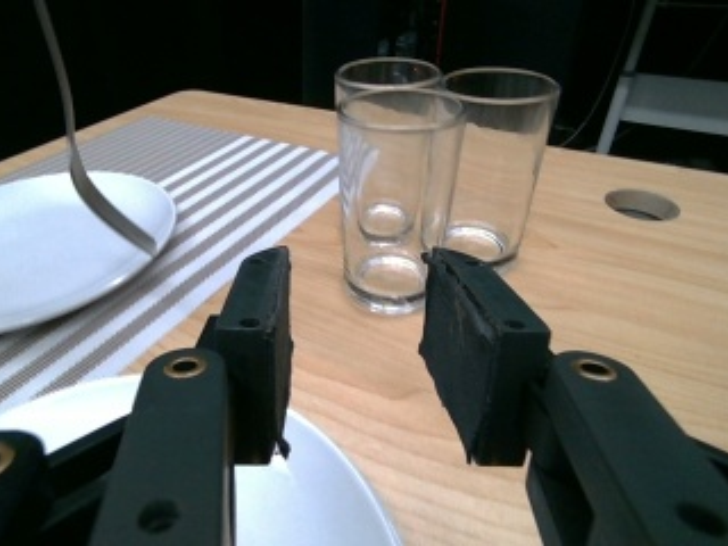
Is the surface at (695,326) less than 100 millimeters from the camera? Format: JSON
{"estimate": false}
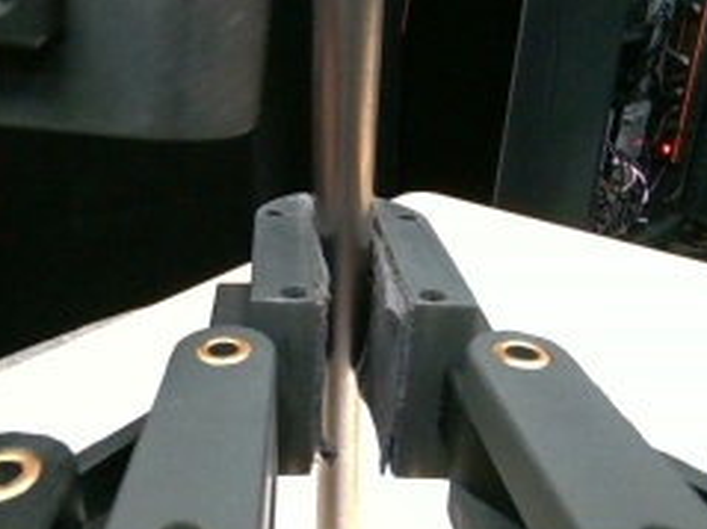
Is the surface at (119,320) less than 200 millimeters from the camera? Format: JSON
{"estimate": false}
